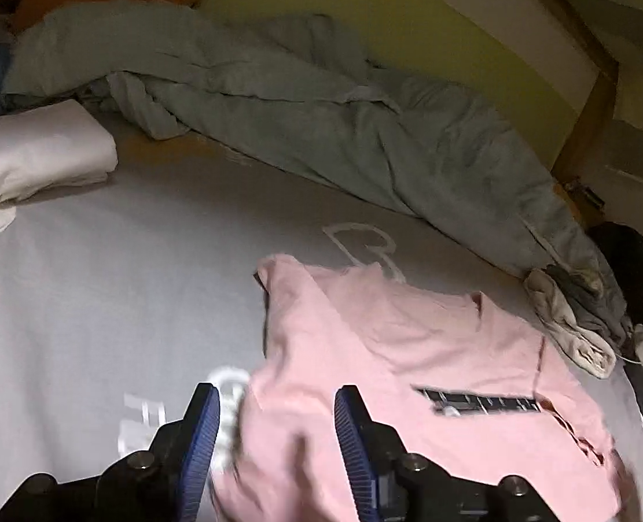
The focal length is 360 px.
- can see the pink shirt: yes
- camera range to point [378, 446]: 0.083 metres
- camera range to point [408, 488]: 0.067 metres
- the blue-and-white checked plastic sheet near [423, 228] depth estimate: can't see any blue-and-white checked plastic sheet
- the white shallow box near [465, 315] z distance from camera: not found
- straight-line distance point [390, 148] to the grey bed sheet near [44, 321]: 0.560 metres
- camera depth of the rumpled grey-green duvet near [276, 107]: 0.556 metres
